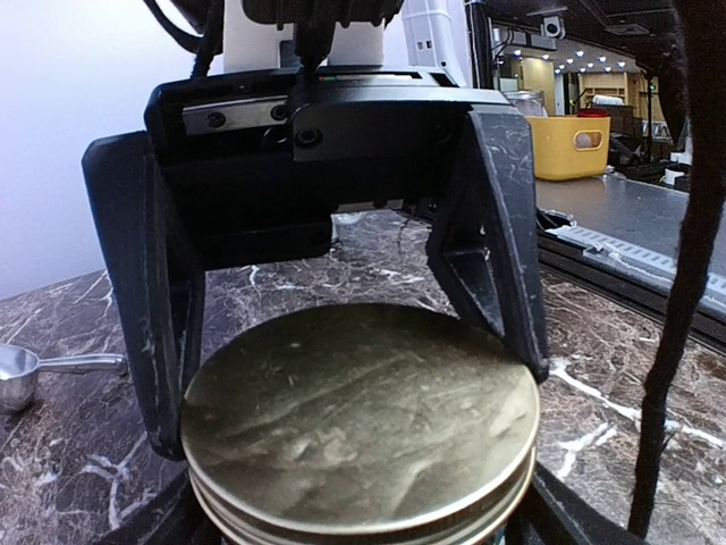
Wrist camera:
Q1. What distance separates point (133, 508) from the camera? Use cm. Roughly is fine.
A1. 13 cm.

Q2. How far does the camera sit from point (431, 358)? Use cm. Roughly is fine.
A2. 9 cm.

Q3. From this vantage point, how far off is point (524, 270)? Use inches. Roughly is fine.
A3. 4 in.

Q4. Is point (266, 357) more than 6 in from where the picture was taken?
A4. No.

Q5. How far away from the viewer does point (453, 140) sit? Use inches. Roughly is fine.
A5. 5 in.

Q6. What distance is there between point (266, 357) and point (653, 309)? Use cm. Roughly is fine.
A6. 27 cm.

